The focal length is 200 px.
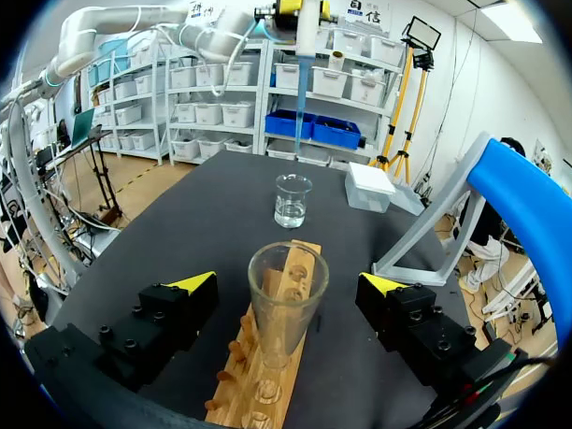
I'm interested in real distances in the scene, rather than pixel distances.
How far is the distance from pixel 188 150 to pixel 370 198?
2100 millimetres

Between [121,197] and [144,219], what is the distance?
1891 mm

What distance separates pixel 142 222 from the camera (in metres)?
0.326

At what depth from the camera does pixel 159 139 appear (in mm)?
2204

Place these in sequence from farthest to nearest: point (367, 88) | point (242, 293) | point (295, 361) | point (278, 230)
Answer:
point (367, 88) > point (278, 230) > point (242, 293) > point (295, 361)

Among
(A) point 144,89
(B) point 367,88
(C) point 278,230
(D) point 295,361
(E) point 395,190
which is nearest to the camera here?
(D) point 295,361

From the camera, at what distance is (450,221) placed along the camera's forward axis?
184.9 centimetres

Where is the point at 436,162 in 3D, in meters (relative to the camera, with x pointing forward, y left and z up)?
(1.889, -1.887, 0.637)

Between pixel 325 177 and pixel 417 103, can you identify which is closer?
pixel 325 177

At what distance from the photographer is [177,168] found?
2101mm

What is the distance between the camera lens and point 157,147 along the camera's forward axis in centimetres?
203.3

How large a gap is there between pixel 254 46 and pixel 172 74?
99.0 cm

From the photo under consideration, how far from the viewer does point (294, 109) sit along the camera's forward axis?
6.613 ft

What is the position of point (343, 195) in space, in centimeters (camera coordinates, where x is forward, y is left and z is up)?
(48.9, -14.7, 4.7)

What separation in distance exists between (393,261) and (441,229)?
2.166 metres

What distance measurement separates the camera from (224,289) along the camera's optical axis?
25.5cm

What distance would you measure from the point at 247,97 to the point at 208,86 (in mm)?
522

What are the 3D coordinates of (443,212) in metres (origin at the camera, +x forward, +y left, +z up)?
(0.196, -0.203, 0.000)

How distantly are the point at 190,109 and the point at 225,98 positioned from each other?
0.478 metres

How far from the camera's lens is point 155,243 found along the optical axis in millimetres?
294

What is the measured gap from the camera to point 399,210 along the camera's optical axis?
45.9 cm

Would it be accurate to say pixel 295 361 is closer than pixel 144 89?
Yes

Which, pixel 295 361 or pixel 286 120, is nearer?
pixel 295 361
